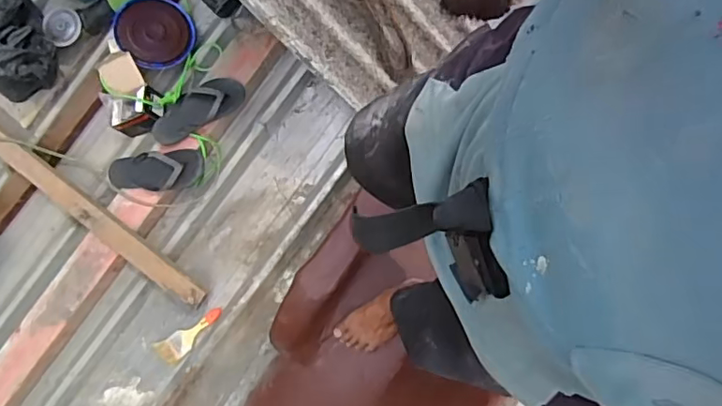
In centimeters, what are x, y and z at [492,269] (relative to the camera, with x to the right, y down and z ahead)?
(7.2, 3.6, 32.4)

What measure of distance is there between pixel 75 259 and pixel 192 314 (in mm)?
344

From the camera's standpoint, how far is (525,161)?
0.28 m

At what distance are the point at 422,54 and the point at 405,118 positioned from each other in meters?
0.64

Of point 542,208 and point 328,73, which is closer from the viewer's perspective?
point 542,208

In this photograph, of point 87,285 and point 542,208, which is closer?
point 542,208

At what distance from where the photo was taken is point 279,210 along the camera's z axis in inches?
60.42

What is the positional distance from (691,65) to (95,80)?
158.9 cm

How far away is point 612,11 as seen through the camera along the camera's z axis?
8.19 inches

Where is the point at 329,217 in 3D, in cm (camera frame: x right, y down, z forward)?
(-8.9, 3.6, 152.5)

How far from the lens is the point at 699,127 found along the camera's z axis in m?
0.18

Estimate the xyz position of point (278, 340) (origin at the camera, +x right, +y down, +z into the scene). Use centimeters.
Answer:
(-18.3, 30.0, 124.1)

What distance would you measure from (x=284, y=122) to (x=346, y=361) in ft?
2.12

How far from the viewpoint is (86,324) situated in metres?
1.57

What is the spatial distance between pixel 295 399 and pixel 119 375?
21.91 inches

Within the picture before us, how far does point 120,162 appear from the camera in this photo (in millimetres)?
1445

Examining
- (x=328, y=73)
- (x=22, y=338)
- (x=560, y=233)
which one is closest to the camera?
(x=560, y=233)

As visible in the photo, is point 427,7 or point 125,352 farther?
point 125,352

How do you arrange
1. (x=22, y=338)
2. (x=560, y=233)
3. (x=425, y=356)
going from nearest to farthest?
(x=560, y=233) < (x=425, y=356) < (x=22, y=338)

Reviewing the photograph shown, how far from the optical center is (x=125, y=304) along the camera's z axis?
156.2cm

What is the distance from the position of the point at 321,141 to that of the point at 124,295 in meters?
0.71

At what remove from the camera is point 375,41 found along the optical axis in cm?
113.4

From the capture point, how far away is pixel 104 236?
4.729 feet
